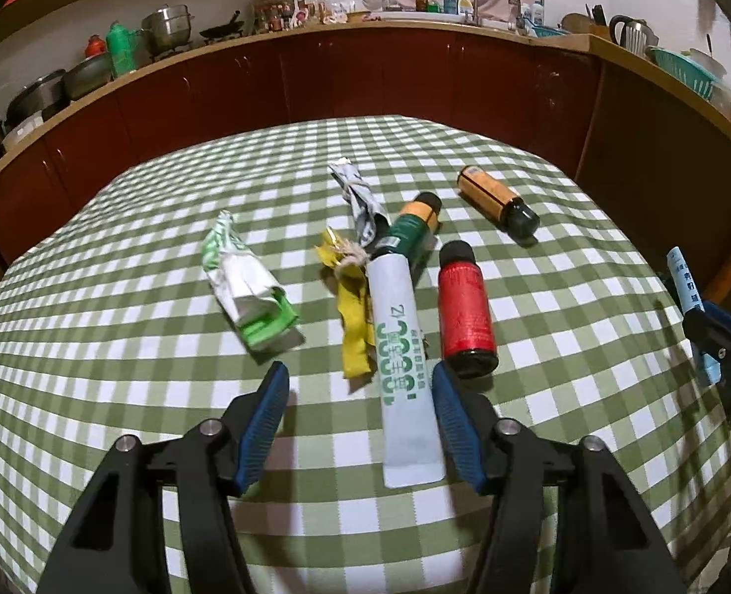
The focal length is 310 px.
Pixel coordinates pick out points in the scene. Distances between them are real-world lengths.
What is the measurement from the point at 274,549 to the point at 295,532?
12 mm

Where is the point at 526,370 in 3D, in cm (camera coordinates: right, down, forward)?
(7.7, 3.5, 12.9)

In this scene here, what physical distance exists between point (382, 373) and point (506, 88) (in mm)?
1690

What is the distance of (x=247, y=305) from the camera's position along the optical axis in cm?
13.5

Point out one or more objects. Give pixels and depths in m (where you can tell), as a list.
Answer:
- orange bottle (496, 198): 0.190 m
- green-and-white wrapper (248, 290): 0.135 m
- grey wrapper (362, 201)
- red bottle (464, 310): 0.127 m
- yellow wrapper (355, 320): 0.133 m
- checked tablecloth (114, 320): 0.158 m

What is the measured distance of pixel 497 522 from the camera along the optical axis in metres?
0.047

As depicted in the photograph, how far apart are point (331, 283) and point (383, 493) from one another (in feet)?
0.367

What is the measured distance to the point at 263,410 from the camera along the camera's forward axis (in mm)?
87

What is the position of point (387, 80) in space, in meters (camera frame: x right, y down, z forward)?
(0.124, -1.183, 1.373)

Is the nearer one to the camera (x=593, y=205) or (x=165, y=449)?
(x=165, y=449)

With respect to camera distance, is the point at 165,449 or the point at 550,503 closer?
the point at 165,449

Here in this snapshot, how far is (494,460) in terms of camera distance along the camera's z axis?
6.7 centimetres

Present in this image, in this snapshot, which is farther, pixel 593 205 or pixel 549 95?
pixel 549 95

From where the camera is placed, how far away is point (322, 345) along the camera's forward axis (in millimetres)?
144

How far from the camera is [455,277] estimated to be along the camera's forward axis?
0.468 feet

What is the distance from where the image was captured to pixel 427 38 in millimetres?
1110

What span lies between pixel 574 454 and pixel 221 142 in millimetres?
522

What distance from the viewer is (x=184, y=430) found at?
11.6 centimetres
